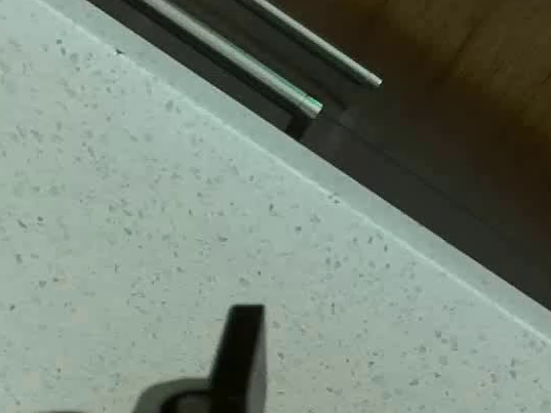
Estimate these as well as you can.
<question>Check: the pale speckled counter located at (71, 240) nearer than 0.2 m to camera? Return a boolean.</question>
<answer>False</answer>
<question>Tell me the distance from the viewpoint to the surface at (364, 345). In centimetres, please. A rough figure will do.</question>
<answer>35 cm or so.</answer>
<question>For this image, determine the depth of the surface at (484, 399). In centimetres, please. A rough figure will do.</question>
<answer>34 cm or so.</answer>
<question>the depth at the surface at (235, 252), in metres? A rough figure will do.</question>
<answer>Estimated at 0.34 m.</answer>
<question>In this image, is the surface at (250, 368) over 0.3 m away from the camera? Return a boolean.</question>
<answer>False</answer>
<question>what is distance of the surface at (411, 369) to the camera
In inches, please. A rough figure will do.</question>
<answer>Depth: 14 in.</answer>
